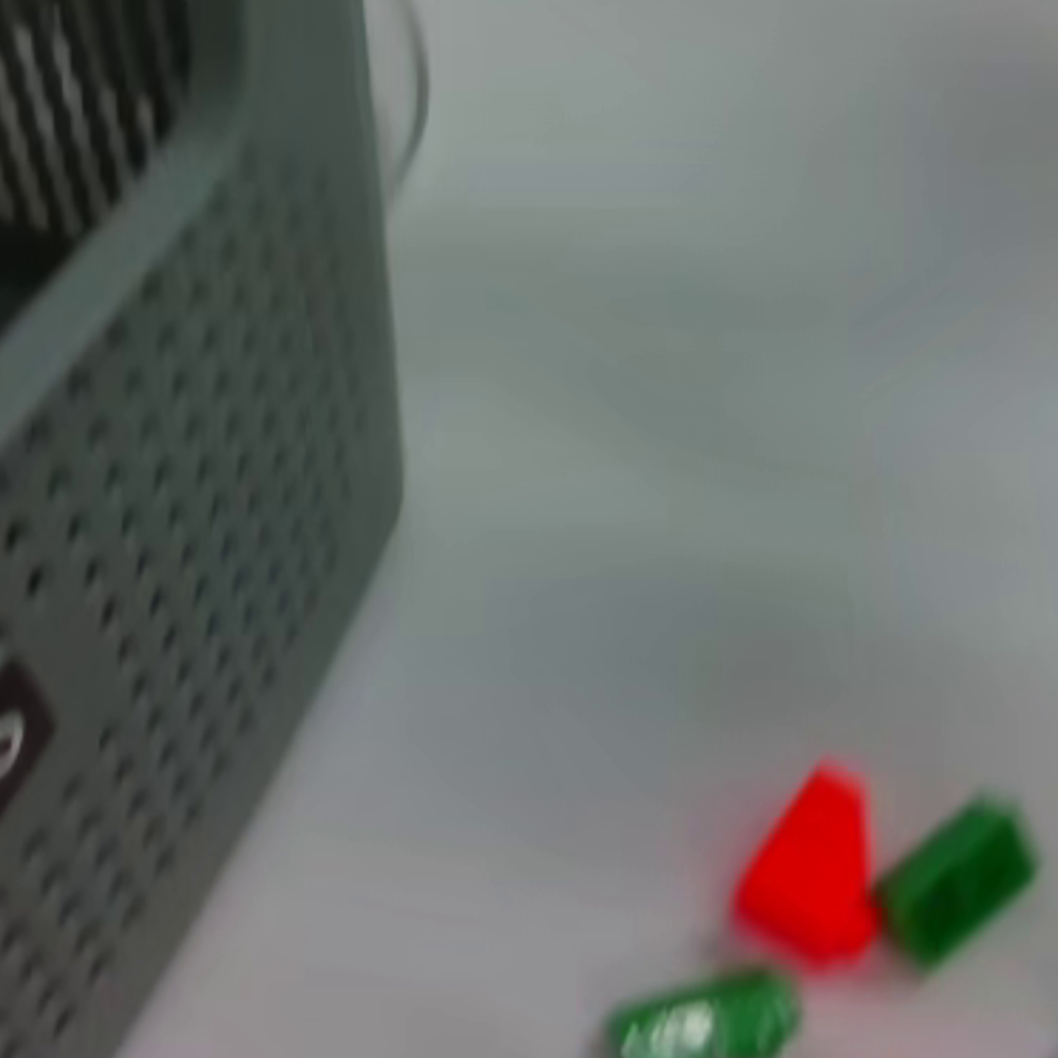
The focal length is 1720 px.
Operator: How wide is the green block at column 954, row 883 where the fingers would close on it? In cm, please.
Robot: 1.8 centimetres
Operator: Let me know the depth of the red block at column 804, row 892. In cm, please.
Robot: 31.2 centimetres
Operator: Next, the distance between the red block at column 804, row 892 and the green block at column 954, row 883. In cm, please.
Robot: 2.8 centimetres
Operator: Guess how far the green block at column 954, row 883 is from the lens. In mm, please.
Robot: 316 millimetres
